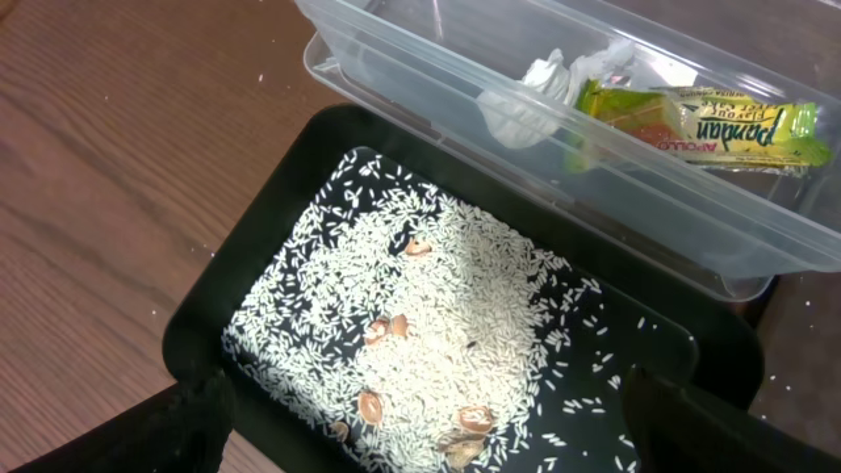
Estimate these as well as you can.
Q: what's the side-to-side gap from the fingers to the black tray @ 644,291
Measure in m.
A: right 0.123 meters
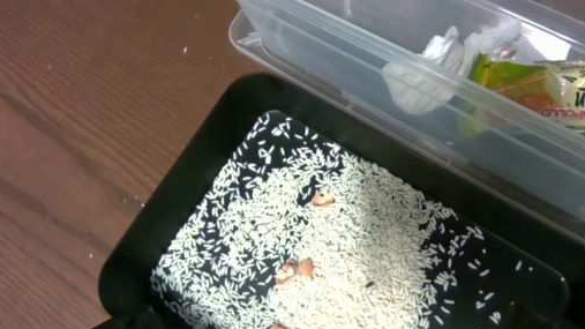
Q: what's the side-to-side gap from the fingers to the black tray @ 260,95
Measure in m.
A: left 0.050 meters
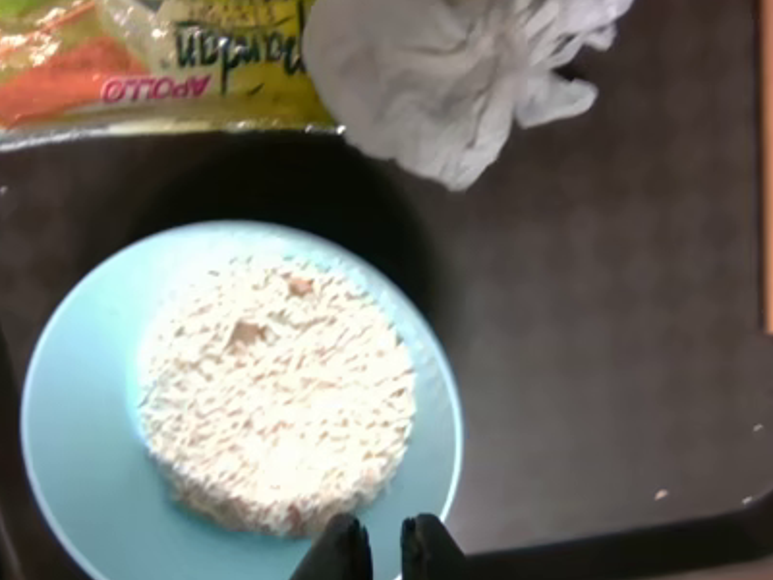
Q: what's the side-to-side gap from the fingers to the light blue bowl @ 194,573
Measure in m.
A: left 0.057 meters
